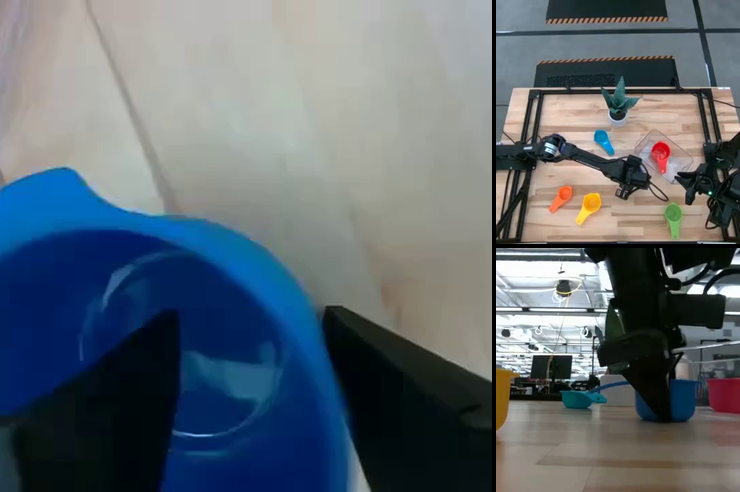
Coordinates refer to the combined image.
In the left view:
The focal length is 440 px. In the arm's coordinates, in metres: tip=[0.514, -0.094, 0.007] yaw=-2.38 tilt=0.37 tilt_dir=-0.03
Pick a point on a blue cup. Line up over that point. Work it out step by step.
Blue cup: at (111, 328)
Where the gripper would land: (254, 324)
Offset right in the picture ≈ -0.040 m
Offset up in the picture ≈ -0.004 m
Picture right, in the arm's axes = (cos(yaw), sin(yaw)) = (cos(-2.38), sin(-2.38)) = (-0.724, -0.690)
Picture up, in the arm's axes = (-sin(yaw), cos(yaw)) = (0.690, -0.724)
Move = offset right · picture right + offset up · picture up = -0.040 · (-0.724, -0.690) + (-0.004) · (0.690, -0.724) = (0.026, 0.030) m
Target = tip + move = (0.514, -0.094) + (0.026, 0.030) = (0.540, -0.064) m
Length of the move = √(0.026² + 0.030²) = 0.040 m
Lined up to begin with (within 0.02 m)? 0.040 ≥ 0.02, so no
